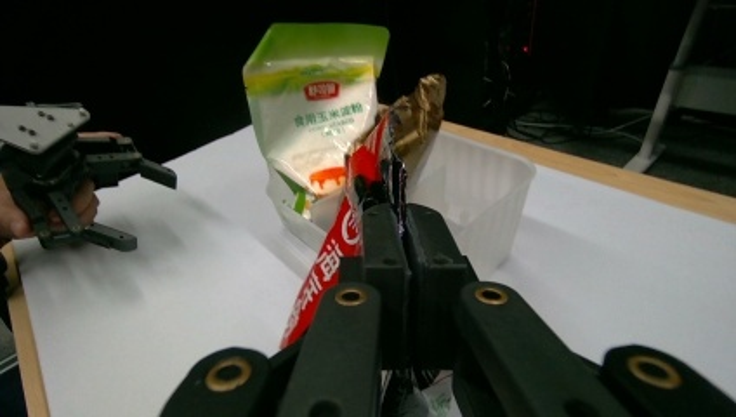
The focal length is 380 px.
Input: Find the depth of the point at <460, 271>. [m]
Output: 0.076 meters.
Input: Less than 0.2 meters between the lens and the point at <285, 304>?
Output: No.
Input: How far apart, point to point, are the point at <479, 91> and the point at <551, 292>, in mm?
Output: 1540 millimeters.
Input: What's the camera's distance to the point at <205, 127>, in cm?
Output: 126.3 centimeters.
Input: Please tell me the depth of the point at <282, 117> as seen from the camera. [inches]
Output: 14.6 inches.
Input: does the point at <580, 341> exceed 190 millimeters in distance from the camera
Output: Yes.
